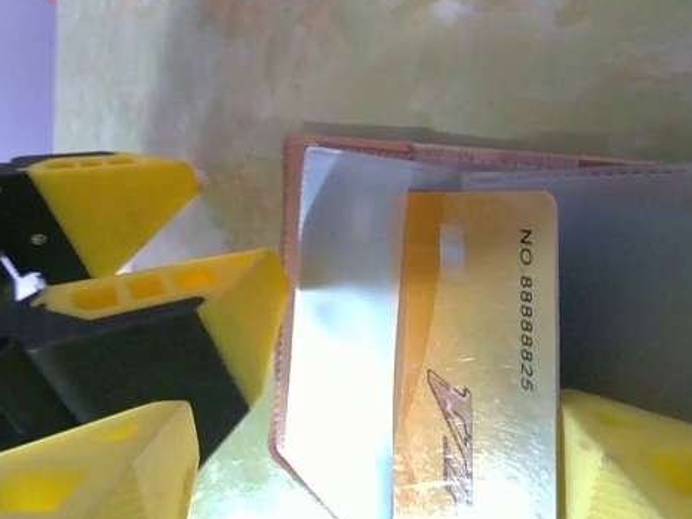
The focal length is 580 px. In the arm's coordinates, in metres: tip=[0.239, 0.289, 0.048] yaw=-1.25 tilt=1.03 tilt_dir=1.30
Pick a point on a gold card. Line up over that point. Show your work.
Gold card: pixel (477, 322)
Where the gripper would land: (434, 405)
Gap right in the image ≈ 0.010 m
Gap up in the image ≈ 0.016 m
Image right, in the arm's axes = (cos(yaw), sin(yaw)) = (cos(-1.25), sin(-1.25)) = (0.315, -0.949)
Image up, in the arm's axes = (-sin(yaw), cos(yaw)) = (0.949, 0.315)
Move = gap right × image right + gap up × image up = 0.010 × (0.315, -0.949) + 0.016 × (0.949, 0.315) = (0.018, -0.004) m
Target = tip + move = (0.239, 0.289) + (0.018, -0.004) = (0.257, 0.285) m
Length of the move = √(0.018² + (-0.004)²) = 0.018 m
Lined up before moving (within 0.02 m)? 0.018 < 0.02, so yes
